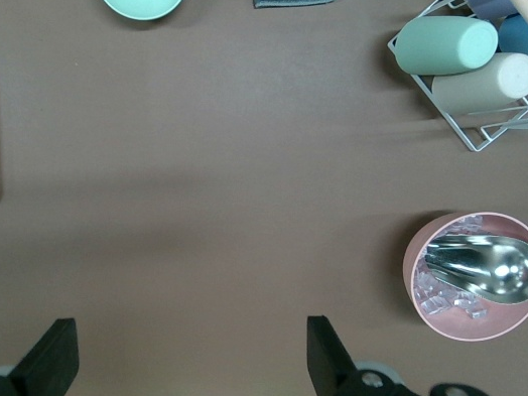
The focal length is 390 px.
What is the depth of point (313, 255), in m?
0.647
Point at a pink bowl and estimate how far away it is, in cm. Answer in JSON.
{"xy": [502, 319], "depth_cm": 58.7}
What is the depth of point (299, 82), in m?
0.603
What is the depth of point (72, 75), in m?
0.601
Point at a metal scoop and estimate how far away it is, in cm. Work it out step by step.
Pixel: (495, 267)
Endpoints: (482, 235), (482, 296)
Size in pixels = 296 − 235 = 61 px
Real size ≈ 9.5 cm
Distance from the camera = focal length × real size ÷ size in pixels = 390 × 9.5 ÷ 61 = 60.7 cm
